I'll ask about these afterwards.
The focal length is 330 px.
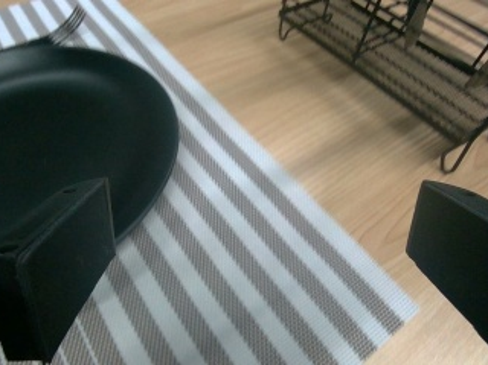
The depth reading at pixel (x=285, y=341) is 18.0 cm.
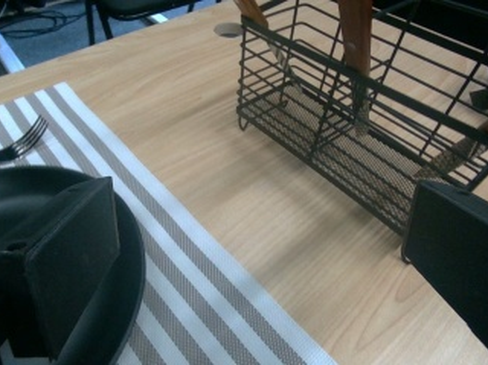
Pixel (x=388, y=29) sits 52.0 cm from the camera.
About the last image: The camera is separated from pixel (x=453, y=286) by 7.9 cm.
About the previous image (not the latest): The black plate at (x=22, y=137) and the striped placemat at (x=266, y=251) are 19.4 cm apart.
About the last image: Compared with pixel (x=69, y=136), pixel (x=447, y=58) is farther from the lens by 14.2 cm.
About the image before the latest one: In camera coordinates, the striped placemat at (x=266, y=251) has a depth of 20.8 cm.
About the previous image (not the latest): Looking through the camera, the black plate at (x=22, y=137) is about 23.4 cm away.
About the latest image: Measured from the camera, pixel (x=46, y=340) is 6.1 cm away.
